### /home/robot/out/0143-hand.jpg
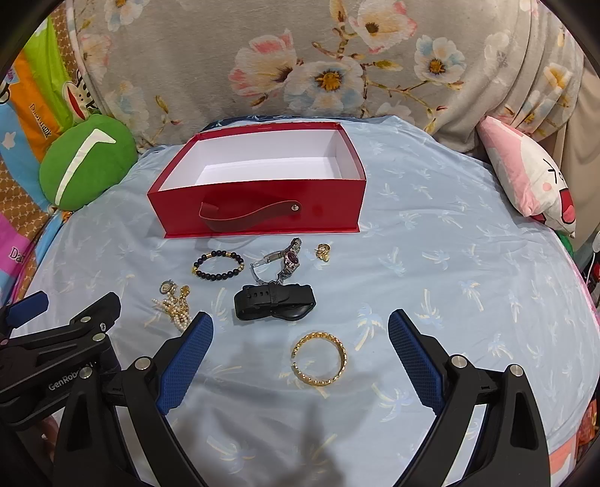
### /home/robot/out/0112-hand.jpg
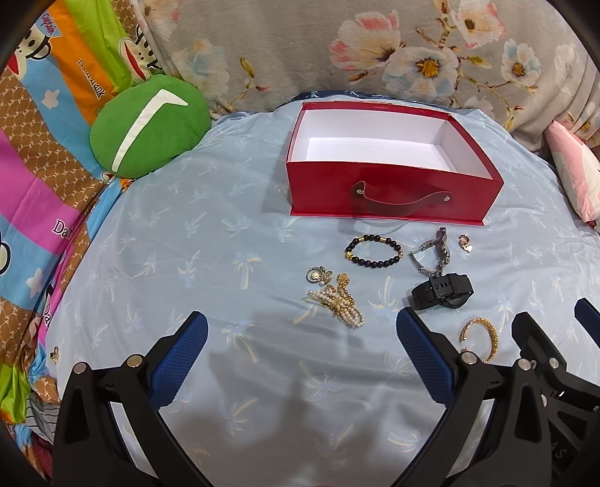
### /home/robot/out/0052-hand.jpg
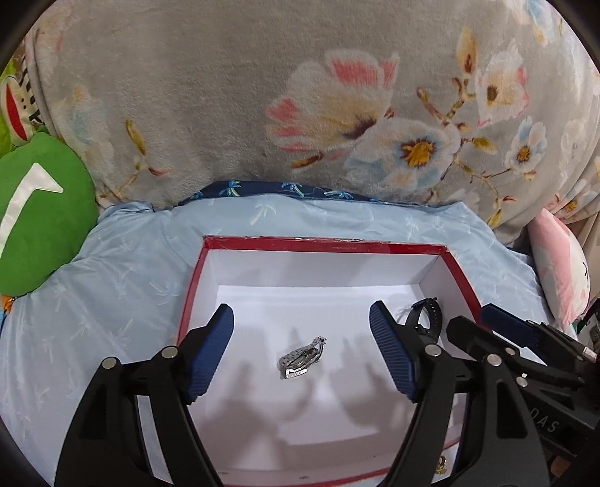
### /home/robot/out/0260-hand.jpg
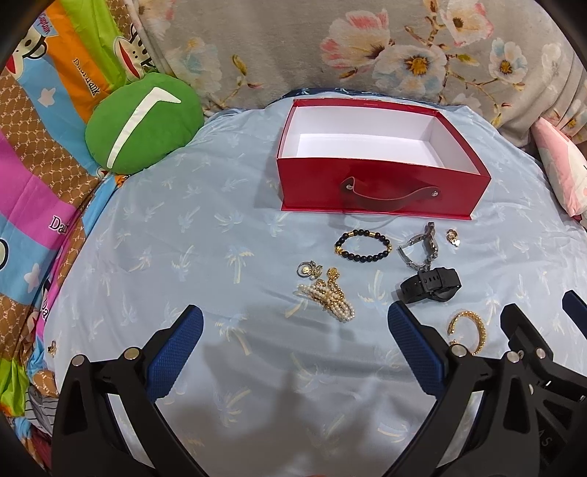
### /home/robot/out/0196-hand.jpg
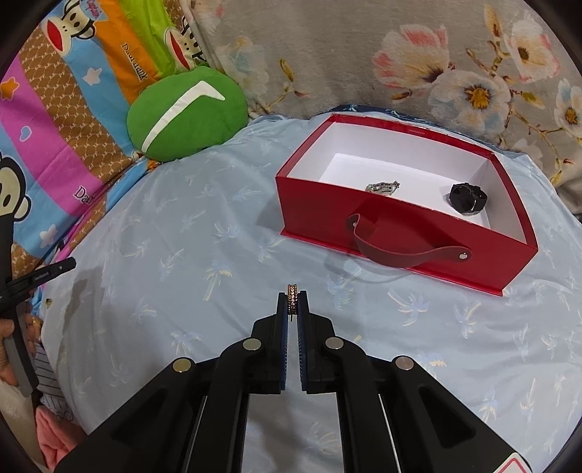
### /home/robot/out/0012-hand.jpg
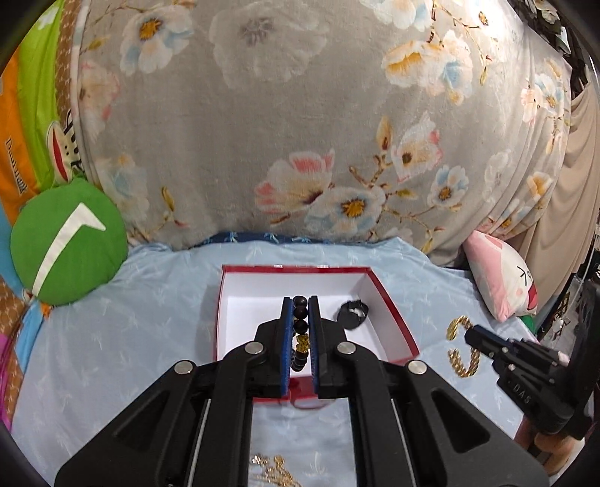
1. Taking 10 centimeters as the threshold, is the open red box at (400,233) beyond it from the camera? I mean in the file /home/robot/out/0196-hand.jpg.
Yes
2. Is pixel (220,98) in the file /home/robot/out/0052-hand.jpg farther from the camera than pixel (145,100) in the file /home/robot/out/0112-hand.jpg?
No
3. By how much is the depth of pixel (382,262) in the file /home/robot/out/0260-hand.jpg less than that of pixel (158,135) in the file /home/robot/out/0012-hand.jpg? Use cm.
10.5 centimeters
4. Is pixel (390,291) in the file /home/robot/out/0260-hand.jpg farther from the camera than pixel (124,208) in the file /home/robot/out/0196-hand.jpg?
No
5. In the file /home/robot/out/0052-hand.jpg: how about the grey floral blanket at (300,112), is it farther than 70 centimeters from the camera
No
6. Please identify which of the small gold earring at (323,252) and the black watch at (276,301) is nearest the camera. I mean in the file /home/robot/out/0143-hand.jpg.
The black watch
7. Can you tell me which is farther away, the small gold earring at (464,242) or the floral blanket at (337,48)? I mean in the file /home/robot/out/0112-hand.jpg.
The floral blanket
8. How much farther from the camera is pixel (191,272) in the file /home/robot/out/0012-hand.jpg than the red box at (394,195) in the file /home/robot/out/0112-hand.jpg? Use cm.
21.1 centimeters
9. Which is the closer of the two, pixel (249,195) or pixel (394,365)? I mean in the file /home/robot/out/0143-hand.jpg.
Pixel (394,365)
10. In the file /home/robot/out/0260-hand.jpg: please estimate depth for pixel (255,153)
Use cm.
~45.3 centimeters
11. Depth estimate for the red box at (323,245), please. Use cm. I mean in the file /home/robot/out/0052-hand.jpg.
~26.5 centimeters
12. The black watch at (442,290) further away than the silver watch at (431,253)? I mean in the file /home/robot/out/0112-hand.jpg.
No
